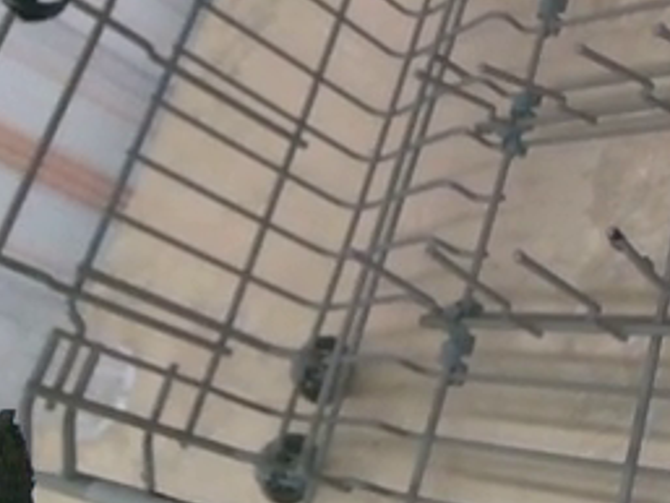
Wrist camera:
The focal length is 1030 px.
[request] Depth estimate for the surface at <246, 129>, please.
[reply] 788 millimeters
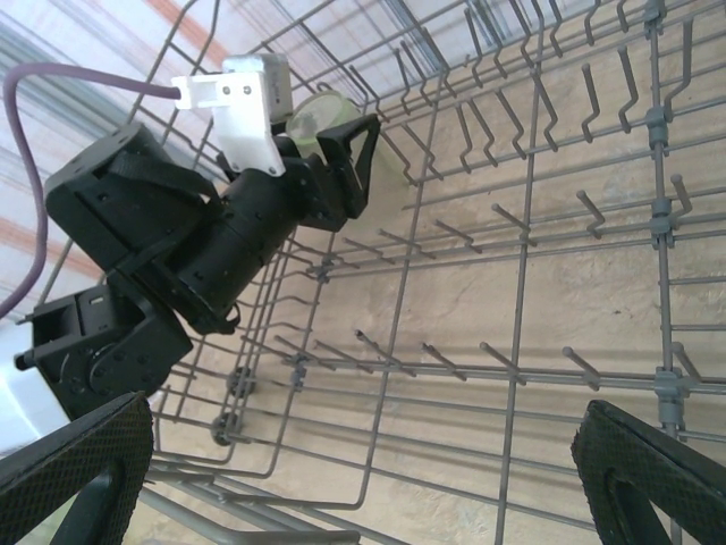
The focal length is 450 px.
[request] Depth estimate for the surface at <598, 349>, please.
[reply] 306 millimeters
